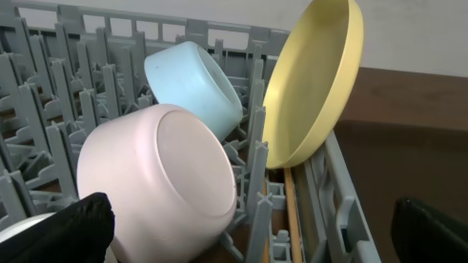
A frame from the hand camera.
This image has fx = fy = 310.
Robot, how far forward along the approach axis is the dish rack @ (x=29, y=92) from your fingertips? 0.181 m
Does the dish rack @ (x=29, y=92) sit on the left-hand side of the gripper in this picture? yes
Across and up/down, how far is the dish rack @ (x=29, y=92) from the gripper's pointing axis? left by 0.198 m; down by 0.042 m
